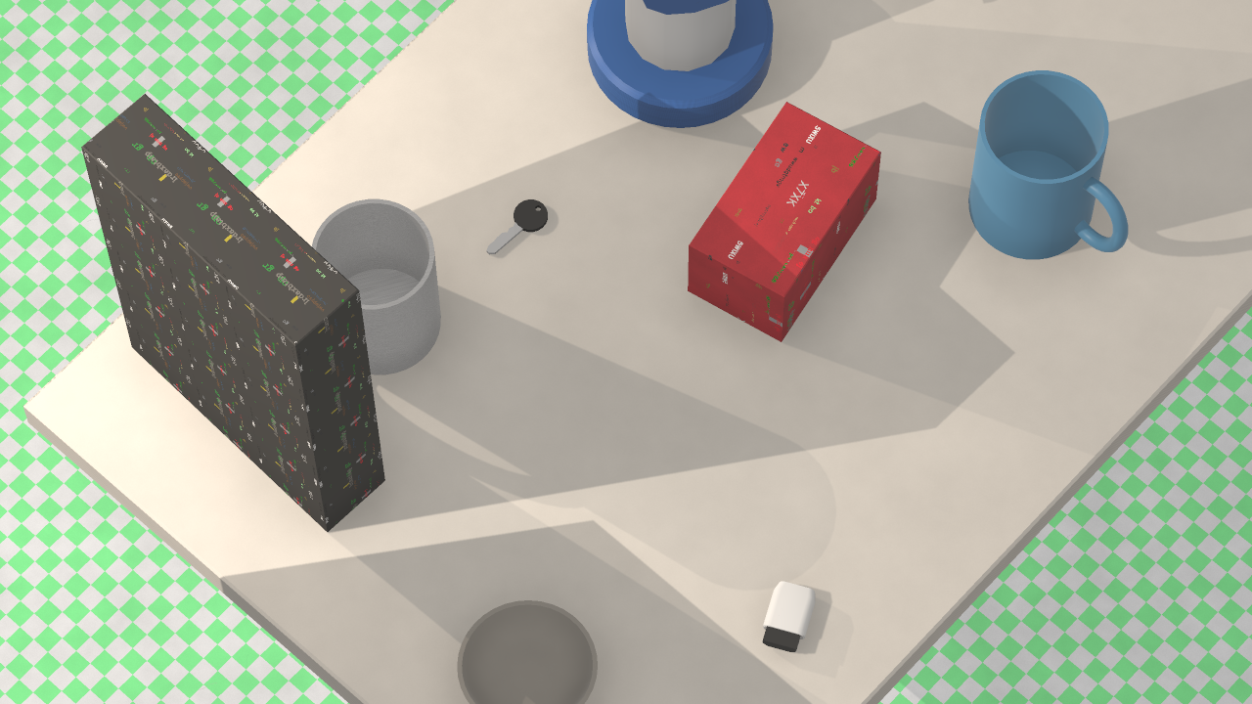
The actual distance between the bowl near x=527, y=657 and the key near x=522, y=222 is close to 0.3 m.
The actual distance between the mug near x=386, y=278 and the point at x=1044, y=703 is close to 0.9 m.
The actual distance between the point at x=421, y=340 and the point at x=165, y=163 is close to 0.3 m.
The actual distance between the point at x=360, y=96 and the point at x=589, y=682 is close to 0.5 m.
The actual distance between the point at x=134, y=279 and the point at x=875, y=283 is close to 0.5 m.
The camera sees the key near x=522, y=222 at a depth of 2.8 m.
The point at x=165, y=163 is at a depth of 2.5 m.
